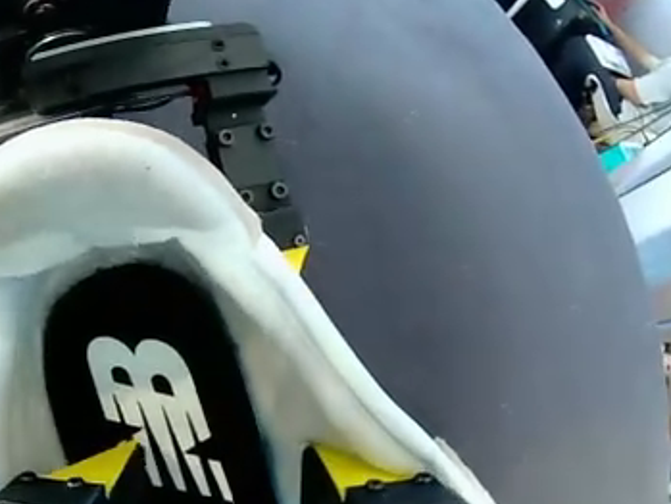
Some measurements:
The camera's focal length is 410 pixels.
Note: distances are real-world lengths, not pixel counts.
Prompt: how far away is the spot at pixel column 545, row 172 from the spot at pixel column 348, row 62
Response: around 6.7 inches

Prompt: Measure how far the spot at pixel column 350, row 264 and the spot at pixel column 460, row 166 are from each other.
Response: around 4.2 inches

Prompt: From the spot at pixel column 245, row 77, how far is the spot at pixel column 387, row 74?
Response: around 6.2 inches

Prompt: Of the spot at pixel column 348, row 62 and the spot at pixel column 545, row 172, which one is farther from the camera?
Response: the spot at pixel column 545, row 172

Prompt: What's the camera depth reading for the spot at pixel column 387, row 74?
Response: around 9.7 inches

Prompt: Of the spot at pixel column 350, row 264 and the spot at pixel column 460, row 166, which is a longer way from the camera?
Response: the spot at pixel column 460, row 166

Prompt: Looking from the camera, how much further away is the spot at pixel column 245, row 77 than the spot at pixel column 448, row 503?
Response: around 1.7 inches

